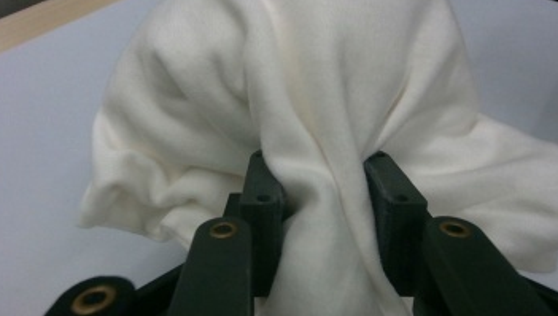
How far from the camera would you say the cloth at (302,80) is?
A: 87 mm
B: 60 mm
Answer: A
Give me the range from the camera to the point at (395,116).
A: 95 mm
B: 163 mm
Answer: A
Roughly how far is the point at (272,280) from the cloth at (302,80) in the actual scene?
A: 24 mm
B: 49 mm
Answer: B
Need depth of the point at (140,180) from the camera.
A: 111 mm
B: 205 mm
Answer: A
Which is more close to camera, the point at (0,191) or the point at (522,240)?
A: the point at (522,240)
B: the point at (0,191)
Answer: A
